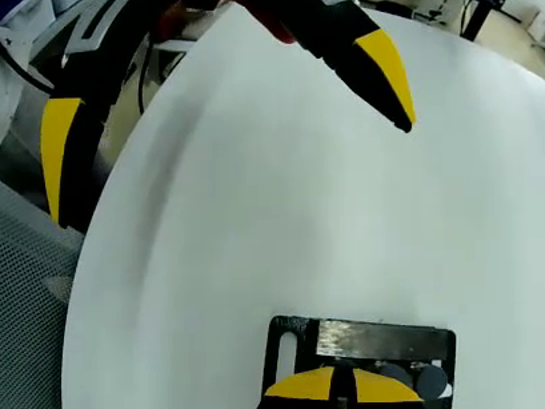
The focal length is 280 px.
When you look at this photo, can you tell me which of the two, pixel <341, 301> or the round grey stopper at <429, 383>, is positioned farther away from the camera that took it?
pixel <341, 301>
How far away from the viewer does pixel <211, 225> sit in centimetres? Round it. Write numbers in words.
twenty-two centimetres
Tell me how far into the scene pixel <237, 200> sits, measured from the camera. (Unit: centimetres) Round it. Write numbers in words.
twenty-three centimetres
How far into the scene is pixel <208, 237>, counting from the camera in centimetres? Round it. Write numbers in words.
twenty-two centimetres
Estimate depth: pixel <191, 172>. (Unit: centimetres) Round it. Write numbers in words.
twenty-five centimetres
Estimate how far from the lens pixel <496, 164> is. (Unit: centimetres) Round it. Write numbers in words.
twenty-four centimetres
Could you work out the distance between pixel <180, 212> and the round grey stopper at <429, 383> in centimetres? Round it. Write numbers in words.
twenty-one centimetres
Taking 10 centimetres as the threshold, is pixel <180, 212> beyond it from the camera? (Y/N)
Y
